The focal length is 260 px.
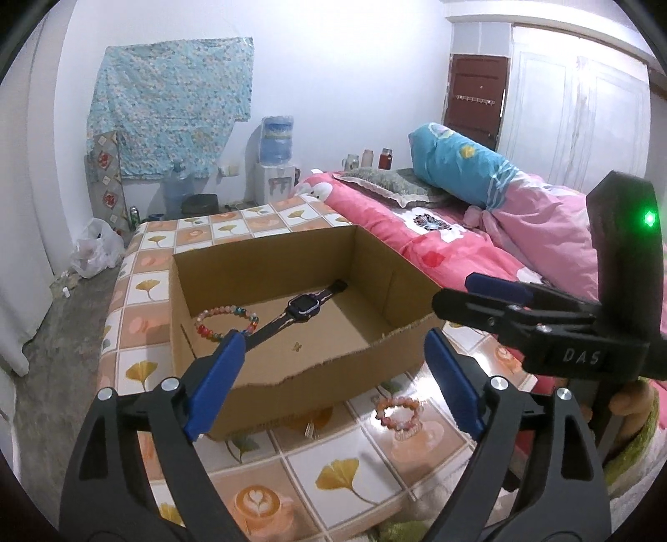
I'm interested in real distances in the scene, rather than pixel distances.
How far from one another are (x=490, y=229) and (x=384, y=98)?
2.092m

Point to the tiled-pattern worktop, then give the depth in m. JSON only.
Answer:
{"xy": [342, 471], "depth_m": 0.199}

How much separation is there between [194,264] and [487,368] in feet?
1.457

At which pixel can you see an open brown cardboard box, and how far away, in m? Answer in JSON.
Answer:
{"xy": [267, 267], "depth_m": 0.381}

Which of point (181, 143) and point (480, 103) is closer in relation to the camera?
point (181, 143)

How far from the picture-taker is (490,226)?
683mm

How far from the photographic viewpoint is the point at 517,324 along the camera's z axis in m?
0.096

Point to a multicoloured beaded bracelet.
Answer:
(225, 320)

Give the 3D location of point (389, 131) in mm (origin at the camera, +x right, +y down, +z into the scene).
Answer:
(557, -1377, 2338)

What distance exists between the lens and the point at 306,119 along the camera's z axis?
1.901 metres

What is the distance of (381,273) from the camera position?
39.3 cm

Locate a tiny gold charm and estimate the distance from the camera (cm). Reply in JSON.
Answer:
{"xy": [297, 346], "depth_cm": 33.5}

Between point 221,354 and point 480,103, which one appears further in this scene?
point 480,103

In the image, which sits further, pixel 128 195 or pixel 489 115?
pixel 489 115

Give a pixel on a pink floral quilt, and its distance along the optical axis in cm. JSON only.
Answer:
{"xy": [467, 242], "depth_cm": 60.5}

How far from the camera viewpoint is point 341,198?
2.482 feet

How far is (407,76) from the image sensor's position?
6.821 feet

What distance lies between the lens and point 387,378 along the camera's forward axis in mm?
298

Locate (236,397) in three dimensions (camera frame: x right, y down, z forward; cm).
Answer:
(-7.5, 10.1, 16.6)

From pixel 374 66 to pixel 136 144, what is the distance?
85.23 inches

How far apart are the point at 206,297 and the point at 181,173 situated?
161.5cm

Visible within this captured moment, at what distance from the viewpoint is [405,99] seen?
7.246ft
